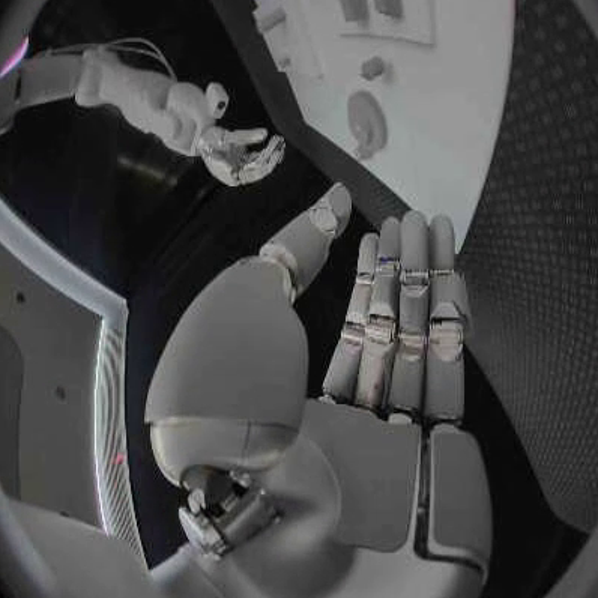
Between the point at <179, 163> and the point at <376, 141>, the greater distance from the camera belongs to the point at <179, 163>.
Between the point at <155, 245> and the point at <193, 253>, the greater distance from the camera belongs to the point at <155, 245>.
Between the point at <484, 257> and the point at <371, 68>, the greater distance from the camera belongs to the point at <484, 257>.
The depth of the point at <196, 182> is 144 cm.
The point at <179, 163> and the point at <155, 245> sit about 83 cm from each other.
